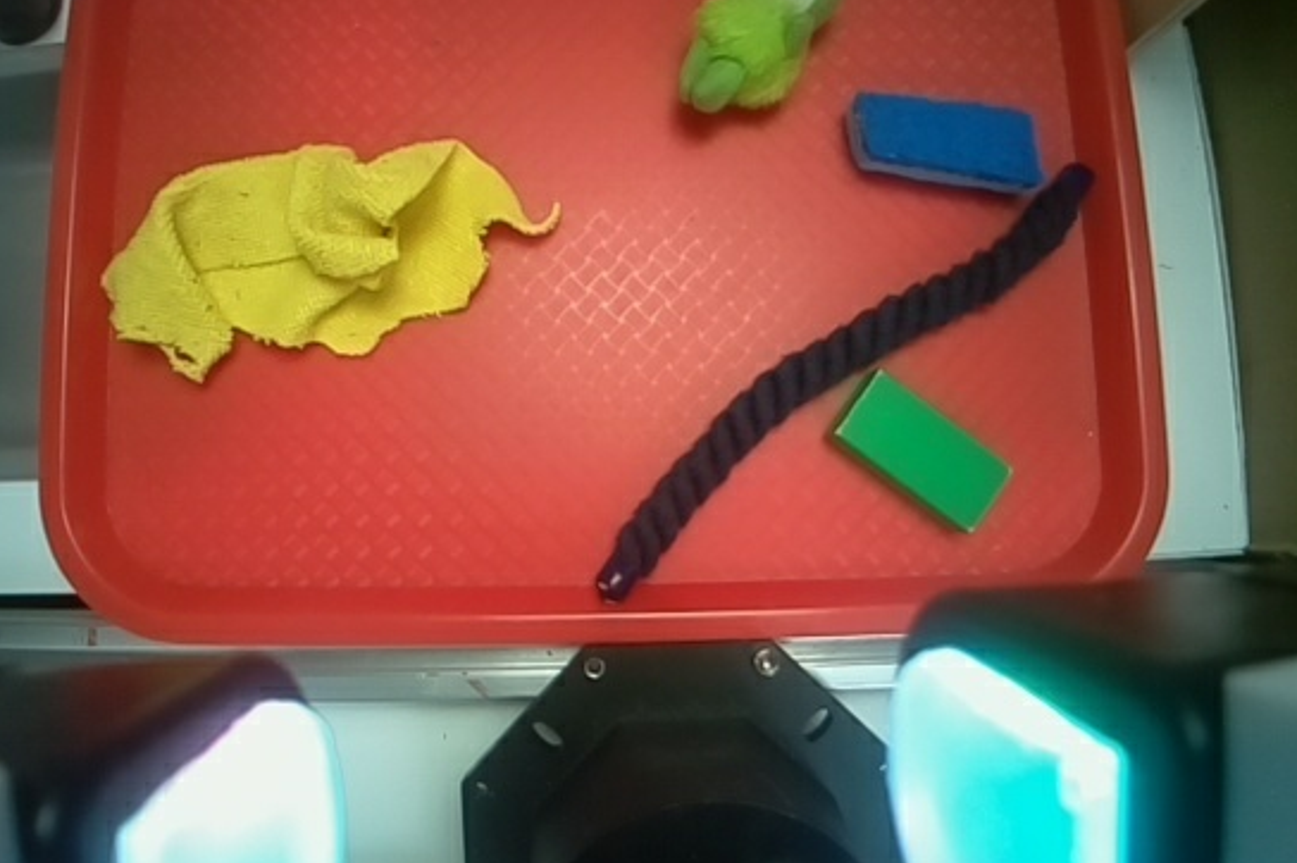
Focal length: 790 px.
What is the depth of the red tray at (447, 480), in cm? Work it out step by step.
Real span ≈ 40.7 cm
Edges: (53, 245), (1145, 245)
Span in pixels = 1145 − 53 = 1092 px
Depth = focal length × real span ÷ span in pixels = 790 × 40.7 ÷ 1092 = 29.4 cm
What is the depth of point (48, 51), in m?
0.309
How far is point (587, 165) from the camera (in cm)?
29.4
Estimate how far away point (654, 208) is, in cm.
29.4
